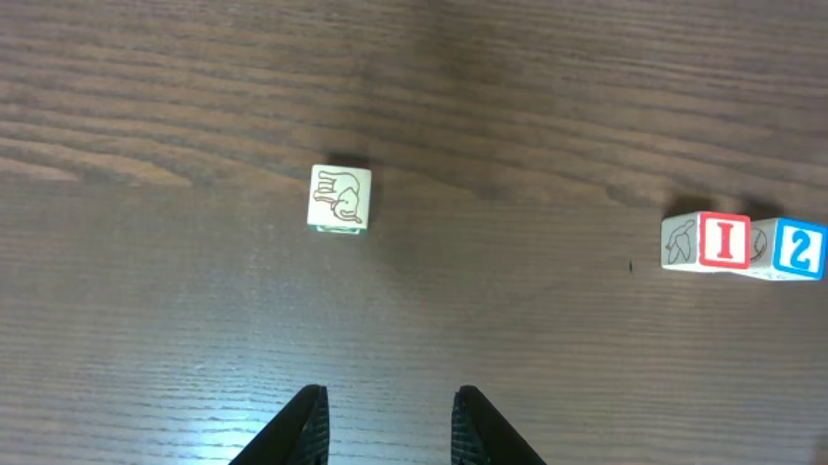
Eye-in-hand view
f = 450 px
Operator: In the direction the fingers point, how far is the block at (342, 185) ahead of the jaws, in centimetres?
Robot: 14.6 centimetres
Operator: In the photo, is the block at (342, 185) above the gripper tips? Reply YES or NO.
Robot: YES
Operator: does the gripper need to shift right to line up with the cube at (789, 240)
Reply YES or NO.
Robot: YES
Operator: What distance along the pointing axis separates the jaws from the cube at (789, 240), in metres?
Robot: 0.147 metres
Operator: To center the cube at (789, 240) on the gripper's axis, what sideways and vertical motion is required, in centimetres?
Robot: 21.7 centimetres right and 2.9 centimetres down
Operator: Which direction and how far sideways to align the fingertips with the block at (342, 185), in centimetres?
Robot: 2.2 centimetres left
